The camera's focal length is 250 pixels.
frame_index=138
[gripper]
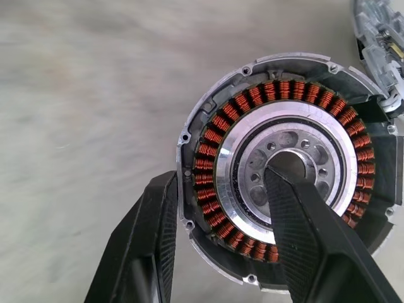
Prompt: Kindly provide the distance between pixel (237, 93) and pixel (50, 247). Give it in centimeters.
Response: 11.2 centimeters

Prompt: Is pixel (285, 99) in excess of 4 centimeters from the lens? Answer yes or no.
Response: yes

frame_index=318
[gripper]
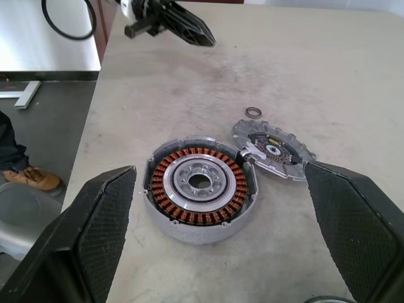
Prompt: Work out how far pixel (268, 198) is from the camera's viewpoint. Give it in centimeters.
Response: 21.4 centimeters

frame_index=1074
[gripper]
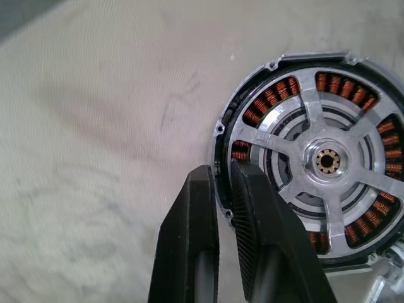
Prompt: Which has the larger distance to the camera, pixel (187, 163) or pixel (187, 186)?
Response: pixel (187, 163)

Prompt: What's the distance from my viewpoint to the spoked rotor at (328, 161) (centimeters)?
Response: 10.9 centimeters

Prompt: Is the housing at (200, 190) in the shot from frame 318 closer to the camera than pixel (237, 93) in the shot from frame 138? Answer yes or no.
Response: no

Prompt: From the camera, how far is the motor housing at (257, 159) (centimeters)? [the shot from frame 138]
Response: 9.7 centimeters

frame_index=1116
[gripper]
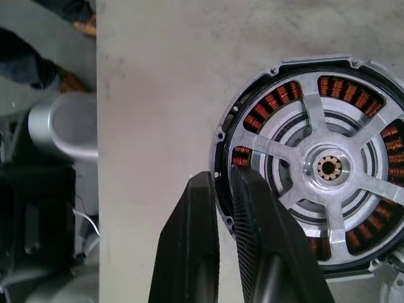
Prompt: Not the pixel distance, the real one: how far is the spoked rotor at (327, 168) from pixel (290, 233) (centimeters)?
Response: 4.4 centimeters

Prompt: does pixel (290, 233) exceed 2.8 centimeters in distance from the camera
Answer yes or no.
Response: yes

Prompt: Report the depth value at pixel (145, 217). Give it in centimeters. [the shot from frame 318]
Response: 20.0 centimeters

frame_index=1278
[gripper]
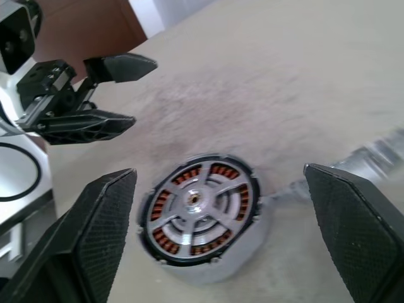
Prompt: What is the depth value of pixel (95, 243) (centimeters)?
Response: 6.4 centimeters

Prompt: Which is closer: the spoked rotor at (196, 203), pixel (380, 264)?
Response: pixel (380, 264)

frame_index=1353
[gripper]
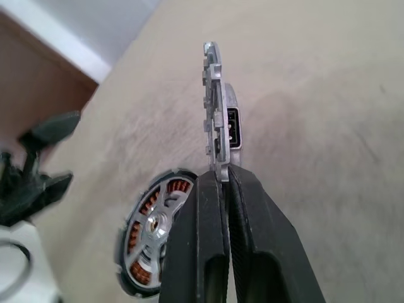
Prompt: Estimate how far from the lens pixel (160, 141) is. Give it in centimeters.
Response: 27.9 centimeters

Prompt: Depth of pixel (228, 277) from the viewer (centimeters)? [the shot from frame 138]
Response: 9.3 centimeters

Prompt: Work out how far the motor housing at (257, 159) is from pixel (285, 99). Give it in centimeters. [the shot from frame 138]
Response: 2.5 centimeters

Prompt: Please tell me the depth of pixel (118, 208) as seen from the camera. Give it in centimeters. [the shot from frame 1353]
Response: 26.9 centimeters

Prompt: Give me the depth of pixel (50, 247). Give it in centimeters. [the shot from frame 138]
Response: 11.7 centimeters

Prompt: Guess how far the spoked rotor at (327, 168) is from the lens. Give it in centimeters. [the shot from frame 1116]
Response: 9.4 centimeters

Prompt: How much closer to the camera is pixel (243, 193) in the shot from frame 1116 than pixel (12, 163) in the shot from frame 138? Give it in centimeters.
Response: 4.2 centimeters

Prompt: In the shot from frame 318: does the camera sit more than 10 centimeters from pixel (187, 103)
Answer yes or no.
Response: yes

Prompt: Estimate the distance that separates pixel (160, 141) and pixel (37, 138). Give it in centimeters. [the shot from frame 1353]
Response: 12.4 centimeters

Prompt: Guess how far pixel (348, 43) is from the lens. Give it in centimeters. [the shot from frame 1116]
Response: 12.6 centimeters

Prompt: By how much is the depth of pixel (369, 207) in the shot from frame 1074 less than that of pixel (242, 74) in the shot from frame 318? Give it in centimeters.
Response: 26.9 centimeters

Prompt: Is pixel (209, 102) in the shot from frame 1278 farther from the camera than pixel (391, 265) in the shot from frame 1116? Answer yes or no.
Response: yes

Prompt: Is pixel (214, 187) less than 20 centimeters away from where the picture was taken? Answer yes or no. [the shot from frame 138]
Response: yes

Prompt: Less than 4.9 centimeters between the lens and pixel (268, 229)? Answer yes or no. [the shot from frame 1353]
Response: no

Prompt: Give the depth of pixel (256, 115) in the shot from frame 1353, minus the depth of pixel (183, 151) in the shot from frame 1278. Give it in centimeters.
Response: -5.5 centimeters

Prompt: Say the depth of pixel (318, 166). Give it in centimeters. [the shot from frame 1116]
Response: 9.3 centimeters

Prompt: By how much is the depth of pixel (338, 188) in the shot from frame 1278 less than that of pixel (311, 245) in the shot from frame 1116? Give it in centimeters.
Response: 2.1 centimeters

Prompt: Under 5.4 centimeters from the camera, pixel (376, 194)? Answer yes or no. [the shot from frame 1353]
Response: no

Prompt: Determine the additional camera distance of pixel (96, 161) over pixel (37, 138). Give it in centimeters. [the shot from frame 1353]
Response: 13.2 centimeters

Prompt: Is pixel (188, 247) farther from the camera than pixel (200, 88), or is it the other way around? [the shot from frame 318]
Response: pixel (200, 88)

